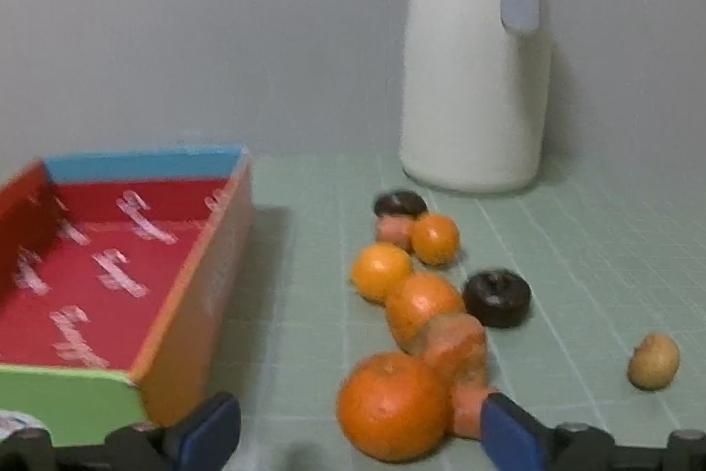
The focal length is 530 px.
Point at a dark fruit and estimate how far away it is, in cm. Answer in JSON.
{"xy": [496, 299], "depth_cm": 26.2}
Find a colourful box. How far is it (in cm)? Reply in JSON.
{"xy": [44, 293], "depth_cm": 27.8}
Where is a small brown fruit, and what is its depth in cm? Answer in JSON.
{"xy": [652, 361], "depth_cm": 21.6}
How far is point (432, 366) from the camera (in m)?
0.20
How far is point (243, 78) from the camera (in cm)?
52.8
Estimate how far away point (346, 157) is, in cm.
51.5
